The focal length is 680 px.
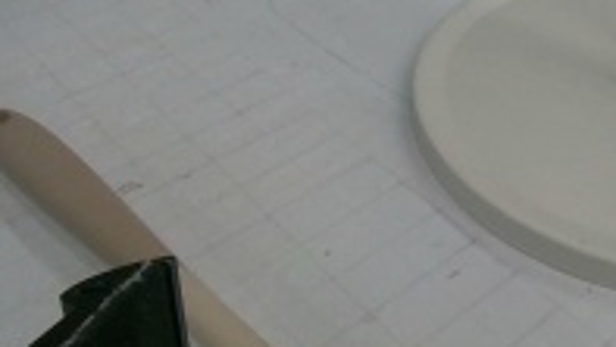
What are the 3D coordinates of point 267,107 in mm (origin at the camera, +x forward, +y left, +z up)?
(301, 16, 27)

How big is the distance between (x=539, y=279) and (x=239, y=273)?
101mm

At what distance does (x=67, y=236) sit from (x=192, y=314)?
0.064 meters

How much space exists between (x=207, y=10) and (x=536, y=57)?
0.167m

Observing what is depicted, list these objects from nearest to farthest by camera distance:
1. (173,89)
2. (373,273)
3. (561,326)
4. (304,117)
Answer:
(561,326)
(373,273)
(304,117)
(173,89)

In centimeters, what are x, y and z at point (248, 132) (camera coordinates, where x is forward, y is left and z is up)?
(29.0, 2.3, 1.6)

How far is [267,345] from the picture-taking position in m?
0.208

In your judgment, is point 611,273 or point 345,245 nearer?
point 611,273

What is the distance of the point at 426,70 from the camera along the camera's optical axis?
293 mm

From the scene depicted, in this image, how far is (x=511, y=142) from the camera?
25.3cm

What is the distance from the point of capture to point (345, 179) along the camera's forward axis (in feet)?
0.862

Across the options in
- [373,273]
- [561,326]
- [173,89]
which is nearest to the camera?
[561,326]

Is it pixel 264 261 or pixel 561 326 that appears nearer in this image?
pixel 561 326

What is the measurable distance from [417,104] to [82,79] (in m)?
0.152

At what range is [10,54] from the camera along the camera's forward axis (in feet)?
1.150

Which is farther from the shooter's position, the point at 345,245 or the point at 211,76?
the point at 211,76

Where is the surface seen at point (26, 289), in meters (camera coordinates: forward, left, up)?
(0.240, 0.091, -0.039)

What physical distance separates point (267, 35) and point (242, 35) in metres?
0.012

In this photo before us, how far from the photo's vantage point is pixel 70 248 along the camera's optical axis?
0.826 ft

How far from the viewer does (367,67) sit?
31.6 cm

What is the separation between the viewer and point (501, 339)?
201 millimetres

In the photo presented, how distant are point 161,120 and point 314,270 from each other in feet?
0.354

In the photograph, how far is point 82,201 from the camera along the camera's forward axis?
25.2cm
